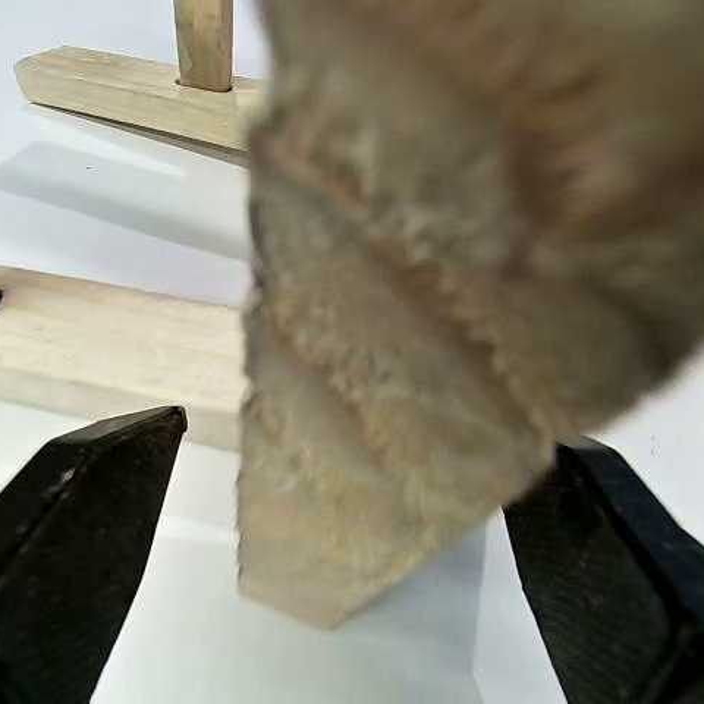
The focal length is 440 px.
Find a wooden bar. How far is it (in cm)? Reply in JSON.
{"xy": [209, 65], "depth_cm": 23.9}
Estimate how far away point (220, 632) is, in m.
0.114
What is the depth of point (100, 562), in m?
0.068
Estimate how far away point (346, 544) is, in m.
0.084
